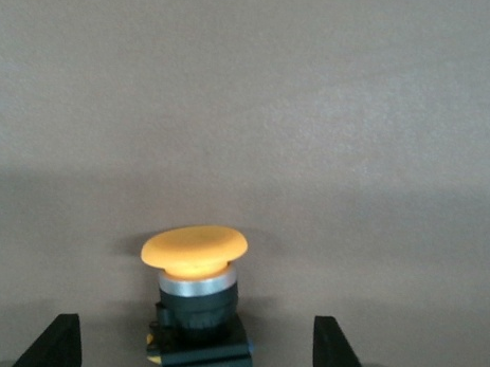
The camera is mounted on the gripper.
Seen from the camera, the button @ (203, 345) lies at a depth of 14 cm.
